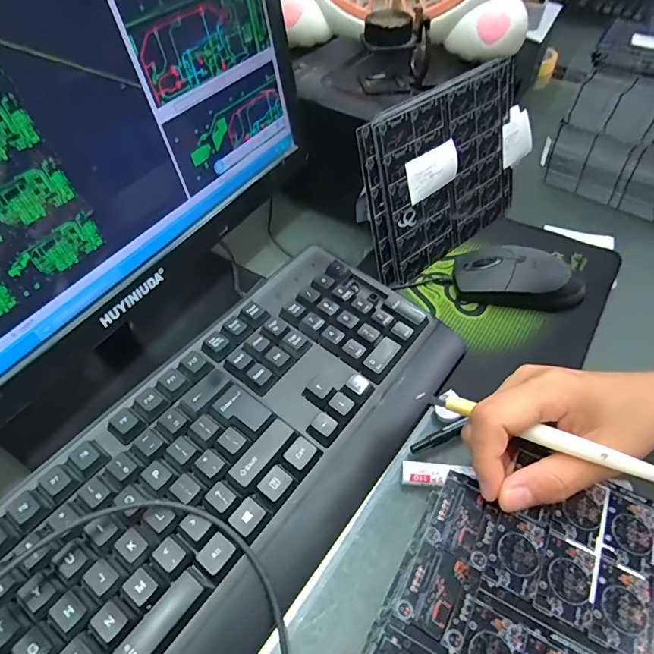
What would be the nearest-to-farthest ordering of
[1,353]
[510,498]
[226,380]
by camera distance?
[510,498]
[1,353]
[226,380]

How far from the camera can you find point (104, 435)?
0.910 feet

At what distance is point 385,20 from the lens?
353 millimetres

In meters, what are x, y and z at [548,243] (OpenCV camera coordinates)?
(0.234, -0.089, 0.470)

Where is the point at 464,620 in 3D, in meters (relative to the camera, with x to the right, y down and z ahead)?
(0.063, 0.135, 0.204)

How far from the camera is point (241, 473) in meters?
0.27

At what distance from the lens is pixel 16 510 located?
247mm

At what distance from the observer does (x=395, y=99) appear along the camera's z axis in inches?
15.36

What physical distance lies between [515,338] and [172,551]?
30.8cm

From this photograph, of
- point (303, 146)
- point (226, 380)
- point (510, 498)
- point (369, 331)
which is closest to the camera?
point (510, 498)

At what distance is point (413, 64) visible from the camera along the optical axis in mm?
406

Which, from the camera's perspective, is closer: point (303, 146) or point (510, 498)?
point (510, 498)

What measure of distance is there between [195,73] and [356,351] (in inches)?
8.63

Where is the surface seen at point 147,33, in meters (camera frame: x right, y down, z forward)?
(-0.106, -0.173, 0.262)

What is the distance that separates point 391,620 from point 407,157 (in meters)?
0.32

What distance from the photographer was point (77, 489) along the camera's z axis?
259 millimetres

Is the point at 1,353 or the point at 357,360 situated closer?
the point at 1,353

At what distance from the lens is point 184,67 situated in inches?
11.38

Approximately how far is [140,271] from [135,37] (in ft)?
0.46

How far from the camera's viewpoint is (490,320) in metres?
0.39

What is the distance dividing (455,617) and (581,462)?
9.8 centimetres

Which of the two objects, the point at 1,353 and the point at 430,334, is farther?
the point at 430,334

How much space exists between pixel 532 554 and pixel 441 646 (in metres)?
0.06
